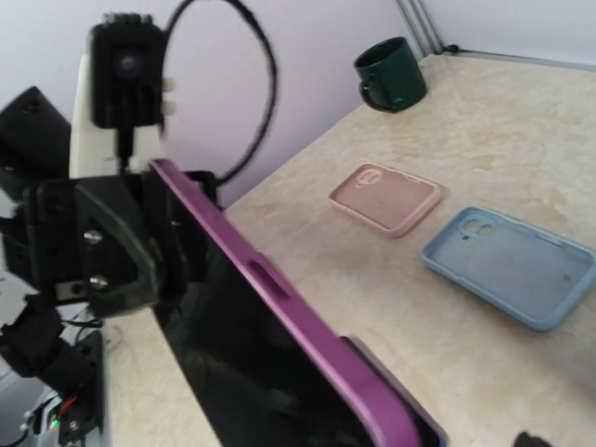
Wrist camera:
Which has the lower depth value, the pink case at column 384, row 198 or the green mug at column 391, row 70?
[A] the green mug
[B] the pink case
B
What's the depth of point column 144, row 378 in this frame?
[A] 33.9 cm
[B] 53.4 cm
B
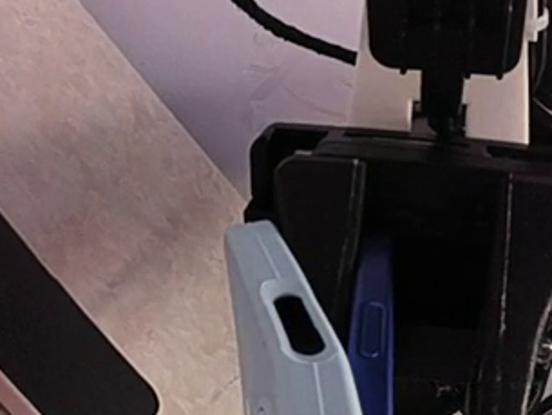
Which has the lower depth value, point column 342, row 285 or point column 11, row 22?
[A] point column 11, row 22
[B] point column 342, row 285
B
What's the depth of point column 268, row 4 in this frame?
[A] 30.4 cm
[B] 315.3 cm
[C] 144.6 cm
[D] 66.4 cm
D
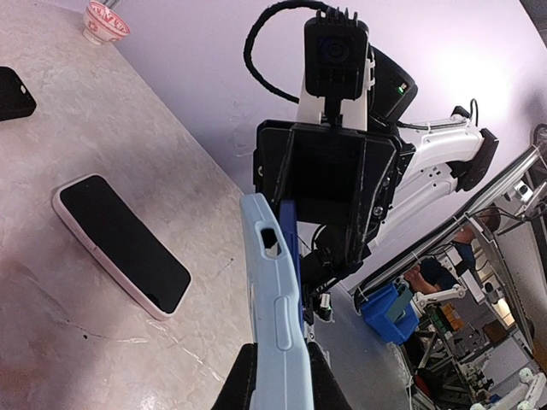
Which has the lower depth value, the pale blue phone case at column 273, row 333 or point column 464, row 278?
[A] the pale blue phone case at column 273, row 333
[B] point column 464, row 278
A
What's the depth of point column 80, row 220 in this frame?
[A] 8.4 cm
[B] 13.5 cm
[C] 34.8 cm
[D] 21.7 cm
D
